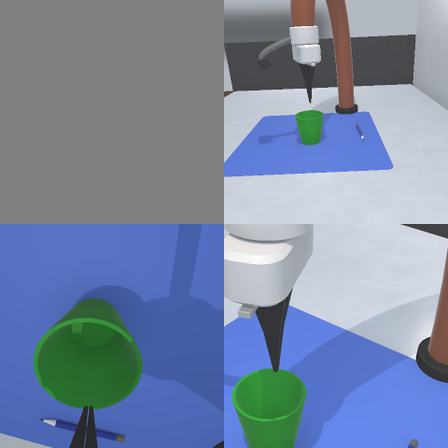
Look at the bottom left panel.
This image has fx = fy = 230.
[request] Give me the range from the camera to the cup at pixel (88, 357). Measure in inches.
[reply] 8.9 inches
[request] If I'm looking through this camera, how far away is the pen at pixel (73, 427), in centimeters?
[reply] 29.2 centimeters
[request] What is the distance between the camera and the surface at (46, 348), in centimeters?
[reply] 17.5 centimeters
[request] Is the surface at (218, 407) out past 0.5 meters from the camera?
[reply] nope
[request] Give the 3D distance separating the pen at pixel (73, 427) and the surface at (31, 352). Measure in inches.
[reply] 4.5 inches
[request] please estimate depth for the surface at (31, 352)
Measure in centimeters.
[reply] 25.0 centimeters
